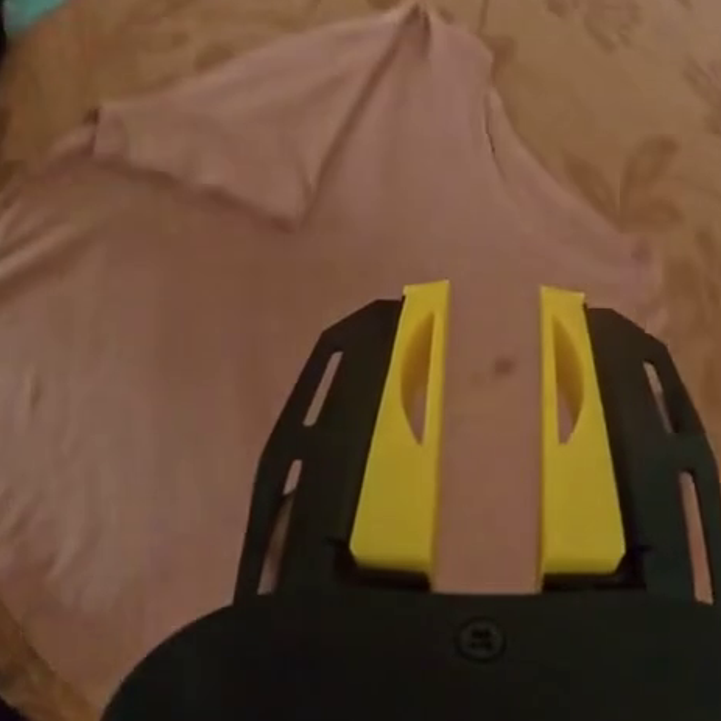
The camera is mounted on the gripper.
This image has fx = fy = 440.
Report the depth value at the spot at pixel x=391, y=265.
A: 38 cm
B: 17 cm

A: 38 cm

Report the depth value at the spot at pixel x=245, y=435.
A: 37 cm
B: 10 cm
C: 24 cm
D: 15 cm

A: 37 cm

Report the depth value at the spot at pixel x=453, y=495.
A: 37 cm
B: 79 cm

A: 37 cm

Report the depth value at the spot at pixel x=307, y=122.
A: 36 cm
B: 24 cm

A: 36 cm

